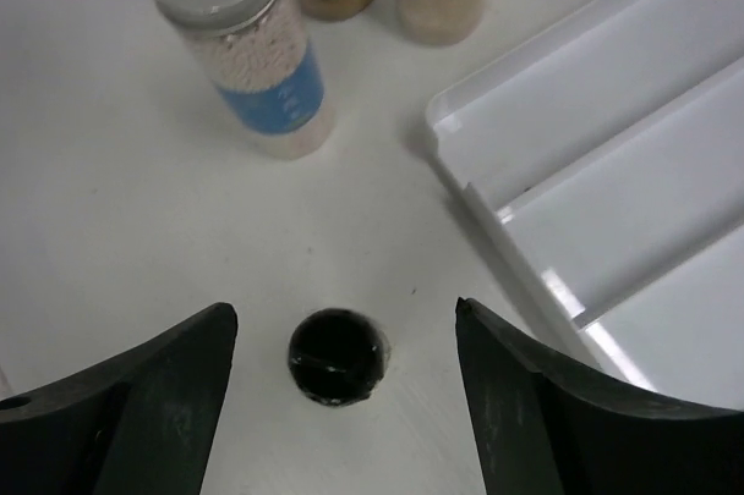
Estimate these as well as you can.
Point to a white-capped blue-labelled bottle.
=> (x=256, y=56)
